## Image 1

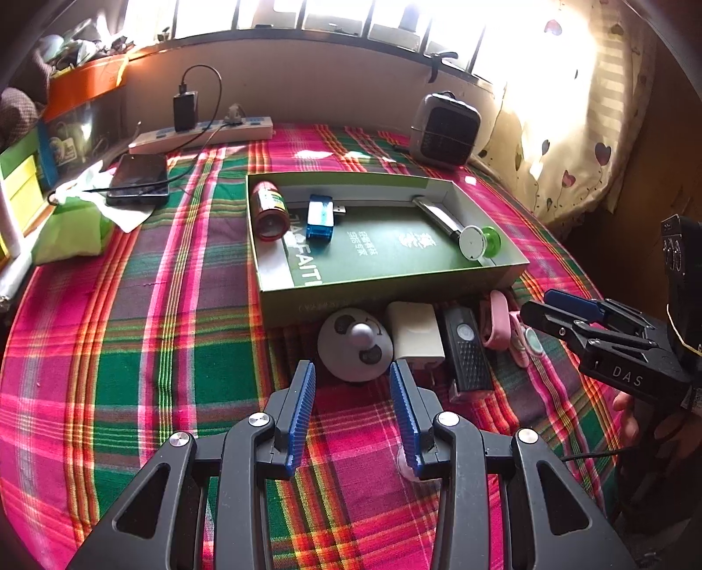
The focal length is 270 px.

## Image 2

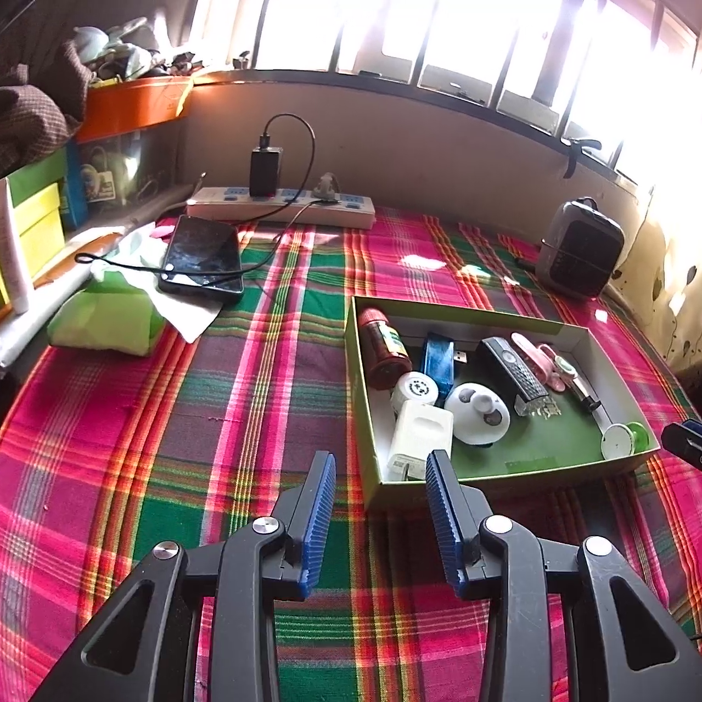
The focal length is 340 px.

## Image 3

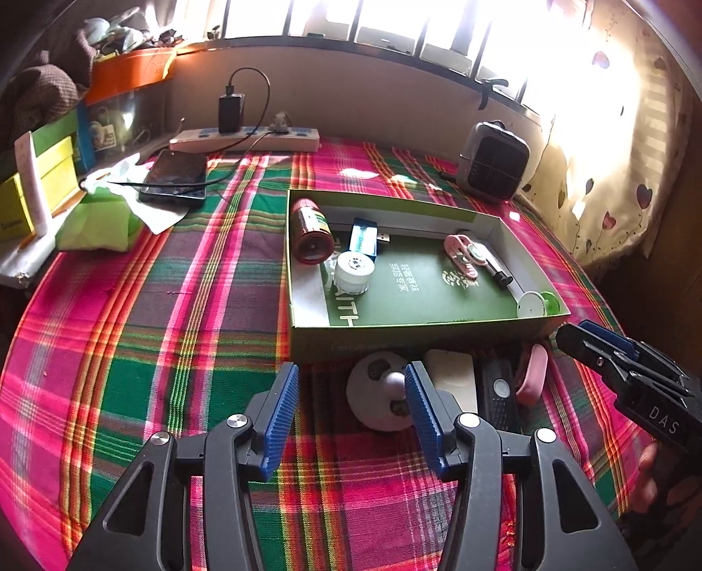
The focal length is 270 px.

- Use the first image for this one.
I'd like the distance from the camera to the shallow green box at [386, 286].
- It's 164 mm away.
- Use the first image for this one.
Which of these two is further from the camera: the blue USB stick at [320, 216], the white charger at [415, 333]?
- Probably the blue USB stick.
